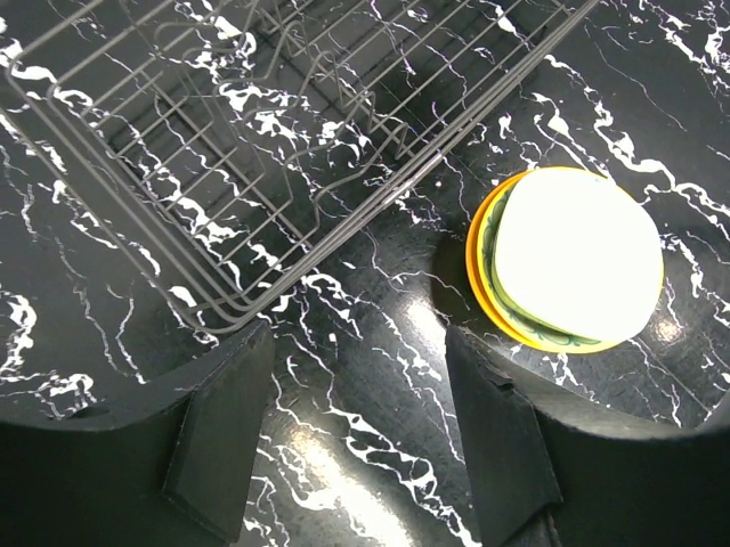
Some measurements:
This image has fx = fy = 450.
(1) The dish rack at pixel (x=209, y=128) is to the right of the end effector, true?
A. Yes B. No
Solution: B. No
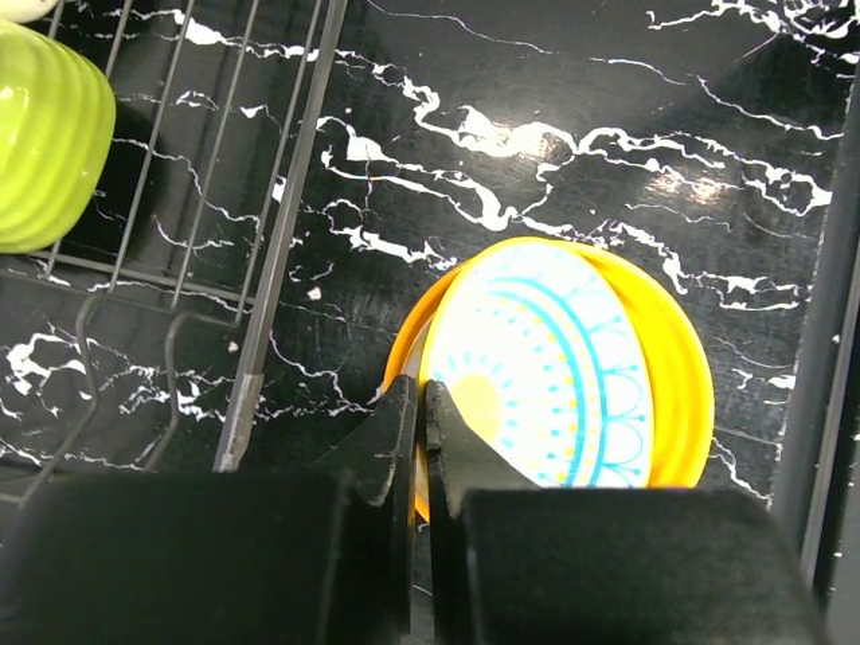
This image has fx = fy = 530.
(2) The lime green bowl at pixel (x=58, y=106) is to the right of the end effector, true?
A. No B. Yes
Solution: A. No
